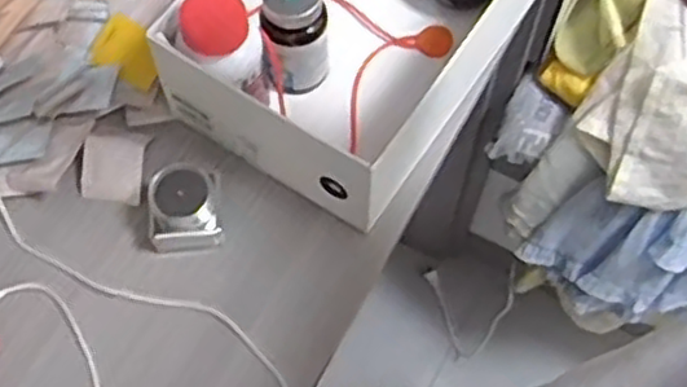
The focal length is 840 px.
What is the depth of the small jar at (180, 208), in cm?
67.0
